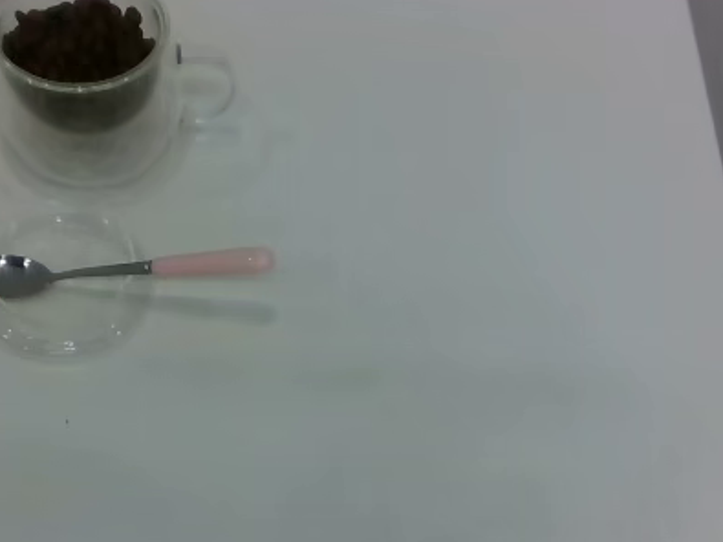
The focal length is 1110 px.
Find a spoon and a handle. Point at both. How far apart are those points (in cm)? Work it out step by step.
Spoon: pixel (17, 277), depth ≈ 54.7 cm
Handle: pixel (240, 260), depth ≈ 55.5 cm
Difference across the image ≈ 11.0 cm
Depth difference = 55.5 - 54.7 = 0.8 cm
Total distance = √(difference across the image² + depth difference²) = √(11.0² + 0.8²) = 11.0 cm
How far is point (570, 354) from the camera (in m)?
0.541
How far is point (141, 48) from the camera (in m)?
0.549
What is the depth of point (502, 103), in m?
0.616
